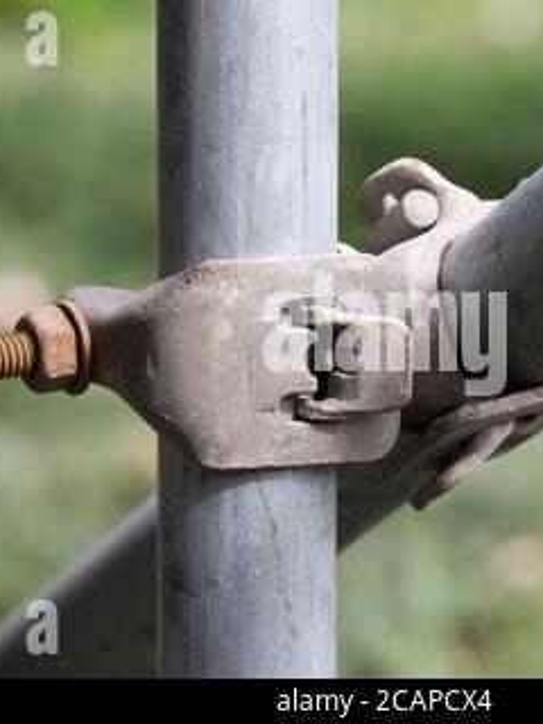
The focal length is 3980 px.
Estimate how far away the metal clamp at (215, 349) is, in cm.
110.2
